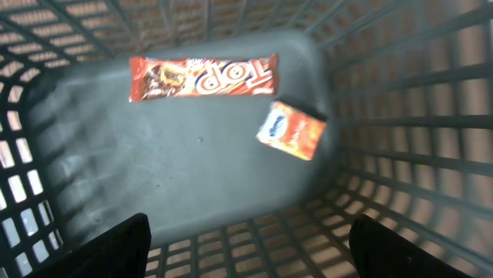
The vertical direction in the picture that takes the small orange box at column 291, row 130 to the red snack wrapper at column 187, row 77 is up.
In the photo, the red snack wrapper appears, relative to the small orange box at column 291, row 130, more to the left.
